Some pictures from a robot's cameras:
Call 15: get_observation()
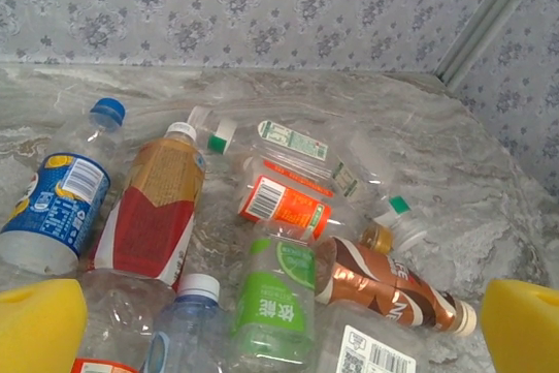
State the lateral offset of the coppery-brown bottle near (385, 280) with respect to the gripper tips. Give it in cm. 8.8 cm right.
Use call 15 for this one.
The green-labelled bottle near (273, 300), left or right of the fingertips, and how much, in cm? 0.5 cm left.
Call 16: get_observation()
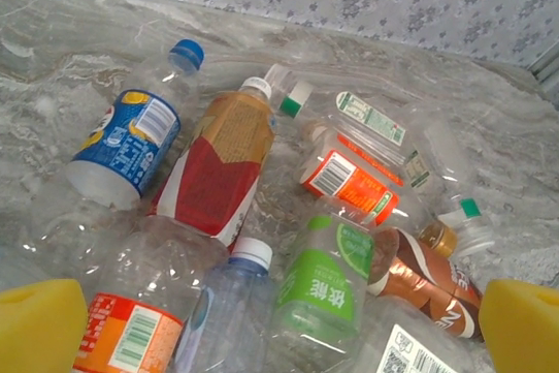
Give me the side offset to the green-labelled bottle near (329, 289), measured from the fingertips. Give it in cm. 3.4 cm right.
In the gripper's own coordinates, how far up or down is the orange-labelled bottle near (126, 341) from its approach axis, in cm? 12.0 cm down.
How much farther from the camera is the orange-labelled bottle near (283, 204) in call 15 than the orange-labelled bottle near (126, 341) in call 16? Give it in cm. 14.7 cm.
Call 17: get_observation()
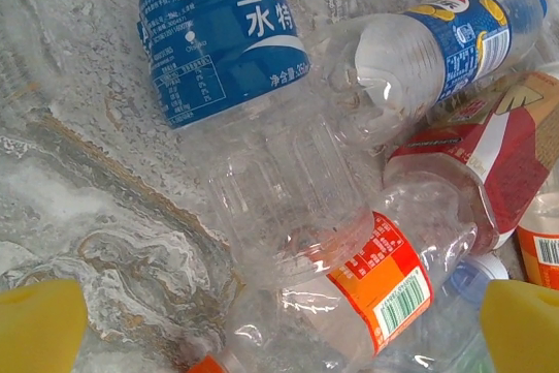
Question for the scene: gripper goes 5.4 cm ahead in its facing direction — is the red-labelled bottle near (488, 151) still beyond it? Yep.
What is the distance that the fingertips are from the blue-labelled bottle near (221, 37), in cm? 8.6 cm.
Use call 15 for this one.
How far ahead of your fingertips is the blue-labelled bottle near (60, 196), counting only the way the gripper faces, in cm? 18.2 cm.
